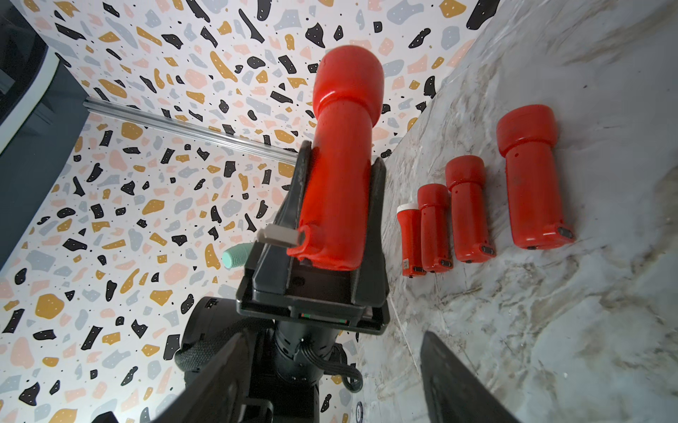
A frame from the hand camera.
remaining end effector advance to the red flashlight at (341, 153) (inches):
2.3
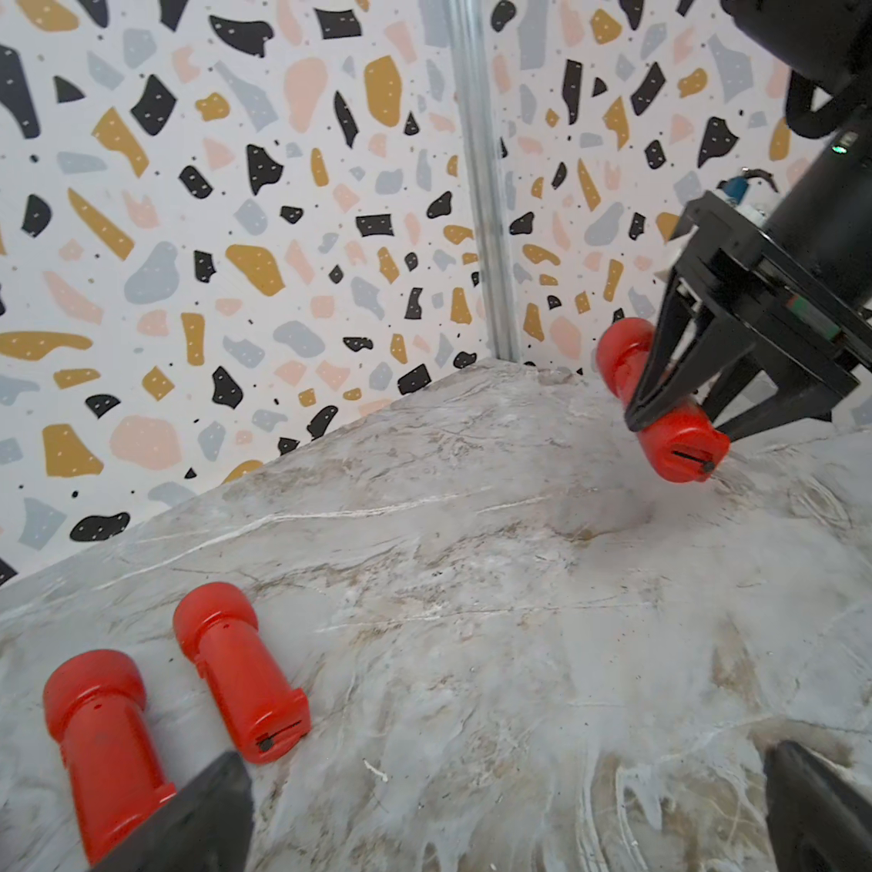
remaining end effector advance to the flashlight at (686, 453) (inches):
7.0
